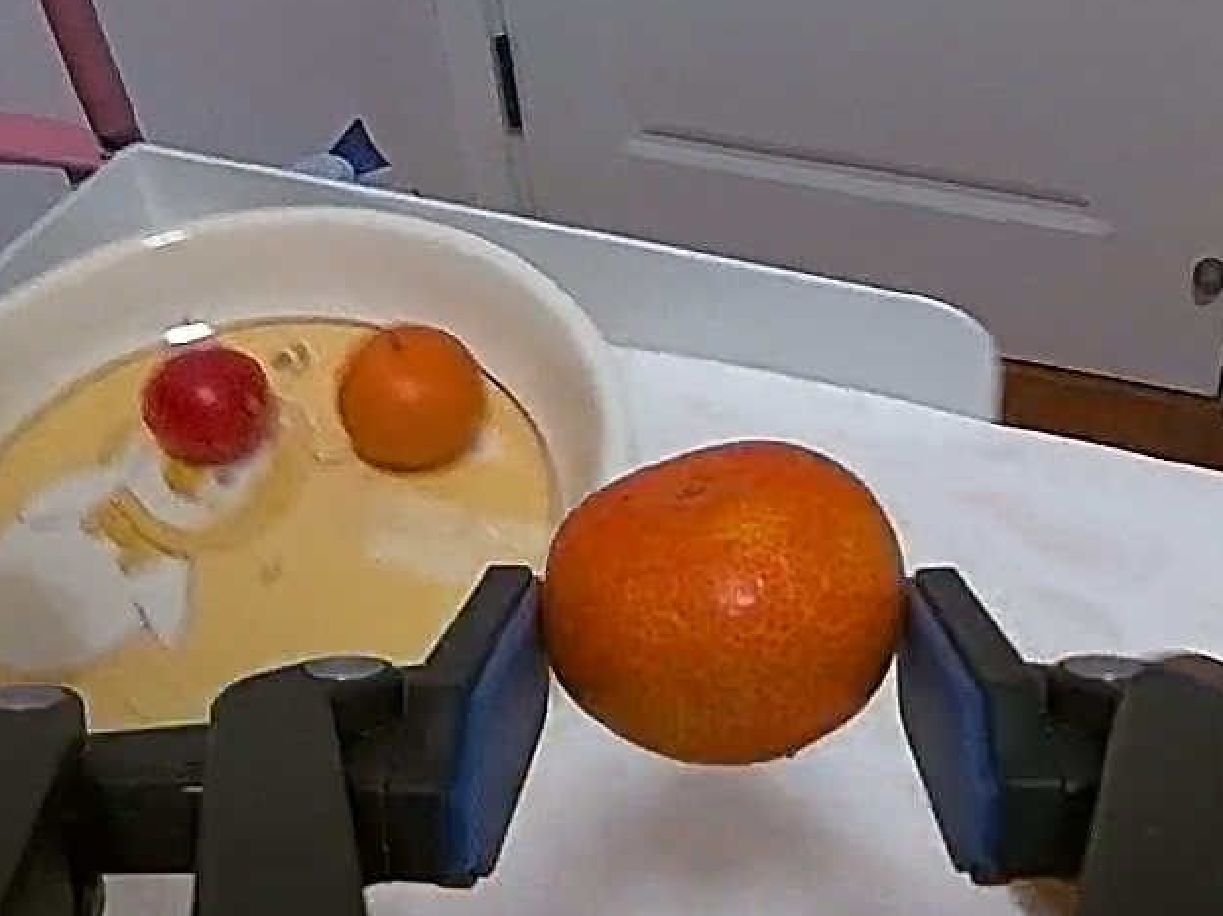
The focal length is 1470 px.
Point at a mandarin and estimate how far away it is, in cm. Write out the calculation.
Pixel: (723, 601)
Edge pixels: (723, 444), (723, 767)
Size in pixels = 767 - 444 = 323 px
Physical size ≈ 3.0 cm
Depth = focal length × physical size / size in pixels = 1470 × 3.0 / 323 = 13.7 cm
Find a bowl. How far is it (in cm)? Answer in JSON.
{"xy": [576, 345], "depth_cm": 35.7}
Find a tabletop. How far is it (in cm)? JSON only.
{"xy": [1186, 562], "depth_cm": 33.1}
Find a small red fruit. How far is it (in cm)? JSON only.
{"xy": [205, 398], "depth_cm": 35.6}
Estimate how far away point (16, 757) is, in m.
0.08
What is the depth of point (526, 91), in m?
1.52
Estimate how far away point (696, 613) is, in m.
0.12
